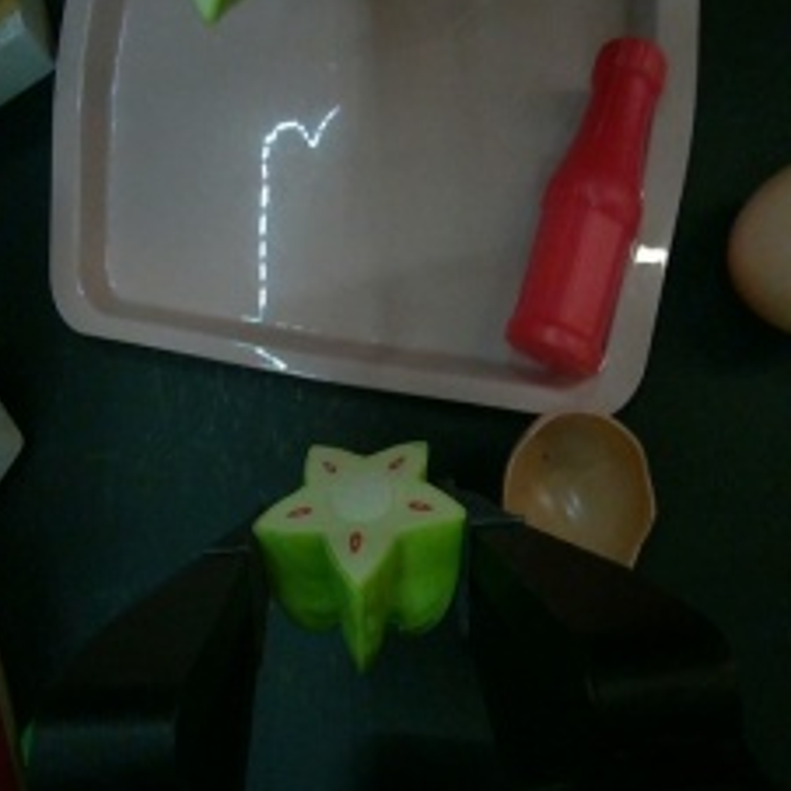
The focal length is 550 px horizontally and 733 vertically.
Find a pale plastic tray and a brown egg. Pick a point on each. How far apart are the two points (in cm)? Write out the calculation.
Pale plastic tray: pixel (341, 183), depth ≈ 19.5 cm
Brown egg: pixel (761, 236), depth ≈ 16.3 cm
Difference across the image ≈ 12.8 cm
Depth difference = 19.5 - 16.3 = 3.2 cm
Total distance = √(difference across the image² + depth difference²) = √(12.8² + 3.2²) = 13.2 cm
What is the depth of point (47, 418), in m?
0.22
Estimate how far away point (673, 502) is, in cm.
18.0
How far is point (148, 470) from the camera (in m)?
0.21
